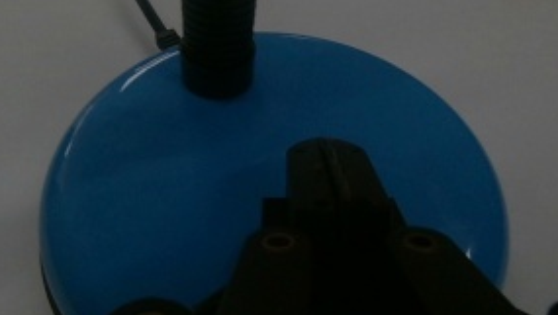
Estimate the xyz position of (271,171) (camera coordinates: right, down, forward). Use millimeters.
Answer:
(-2, 4, 123)

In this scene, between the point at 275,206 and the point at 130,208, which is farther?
the point at 130,208

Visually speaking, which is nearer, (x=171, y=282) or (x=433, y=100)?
(x=171, y=282)

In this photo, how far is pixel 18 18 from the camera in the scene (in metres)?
0.206

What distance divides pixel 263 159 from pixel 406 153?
45 mm

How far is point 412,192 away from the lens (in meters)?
0.122

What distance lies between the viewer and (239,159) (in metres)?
0.125

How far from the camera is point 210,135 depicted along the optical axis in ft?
0.429

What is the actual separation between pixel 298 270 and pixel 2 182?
4.88 inches

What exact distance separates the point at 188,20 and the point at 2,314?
0.097 meters

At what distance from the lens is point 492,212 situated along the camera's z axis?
0.122m

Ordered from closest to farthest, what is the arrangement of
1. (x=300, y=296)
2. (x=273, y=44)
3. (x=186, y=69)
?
(x=300, y=296) < (x=186, y=69) < (x=273, y=44)

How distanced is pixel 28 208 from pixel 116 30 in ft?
0.341

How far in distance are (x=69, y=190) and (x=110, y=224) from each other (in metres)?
0.017

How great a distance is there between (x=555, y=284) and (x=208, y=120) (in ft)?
0.400

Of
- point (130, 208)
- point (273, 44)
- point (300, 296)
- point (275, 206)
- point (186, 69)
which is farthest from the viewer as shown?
point (273, 44)

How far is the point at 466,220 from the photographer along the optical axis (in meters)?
0.119

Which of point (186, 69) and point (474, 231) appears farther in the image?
point (186, 69)

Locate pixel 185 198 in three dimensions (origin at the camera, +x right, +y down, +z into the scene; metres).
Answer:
(-0.026, 0.011, 0.115)

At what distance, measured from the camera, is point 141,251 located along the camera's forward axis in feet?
0.342

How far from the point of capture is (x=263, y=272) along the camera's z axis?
0.214 ft

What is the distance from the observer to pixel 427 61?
0.685 feet

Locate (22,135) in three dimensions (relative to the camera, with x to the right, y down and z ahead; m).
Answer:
(-0.095, -0.008, 0.157)
